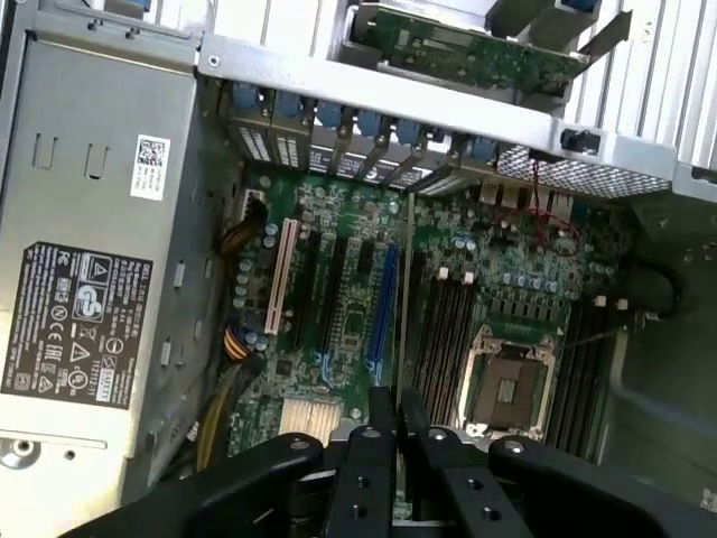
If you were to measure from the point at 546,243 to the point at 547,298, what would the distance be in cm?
4.6

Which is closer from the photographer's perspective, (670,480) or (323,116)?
(323,116)

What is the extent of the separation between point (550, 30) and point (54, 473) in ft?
1.451

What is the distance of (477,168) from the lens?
0.243 meters

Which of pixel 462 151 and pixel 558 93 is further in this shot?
pixel 558 93

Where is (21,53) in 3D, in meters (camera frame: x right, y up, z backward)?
(-0.134, 0.088, -0.174)

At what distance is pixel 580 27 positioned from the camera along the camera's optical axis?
347 mm

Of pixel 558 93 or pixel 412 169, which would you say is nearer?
pixel 412 169

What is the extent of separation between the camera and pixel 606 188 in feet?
0.996

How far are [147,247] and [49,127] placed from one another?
0.201 ft

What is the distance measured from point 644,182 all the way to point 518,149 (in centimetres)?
8.5

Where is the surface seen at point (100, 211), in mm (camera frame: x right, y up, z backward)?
(-107, 26, -182)

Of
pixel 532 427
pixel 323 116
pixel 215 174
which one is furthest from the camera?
pixel 532 427

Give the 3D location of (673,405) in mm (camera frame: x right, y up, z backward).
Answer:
(233, -97, -321)

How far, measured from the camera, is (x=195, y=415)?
320 mm

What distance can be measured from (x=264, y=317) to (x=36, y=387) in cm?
16.8

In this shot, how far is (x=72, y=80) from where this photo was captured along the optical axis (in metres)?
0.178

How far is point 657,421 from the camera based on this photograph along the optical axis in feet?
1.093

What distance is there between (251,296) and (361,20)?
21.2cm

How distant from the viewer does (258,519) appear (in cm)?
9.2

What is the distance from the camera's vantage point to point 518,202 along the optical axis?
348mm

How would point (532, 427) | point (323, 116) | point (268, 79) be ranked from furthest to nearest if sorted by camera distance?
point (532, 427) → point (323, 116) → point (268, 79)

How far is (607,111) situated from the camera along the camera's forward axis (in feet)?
1.280
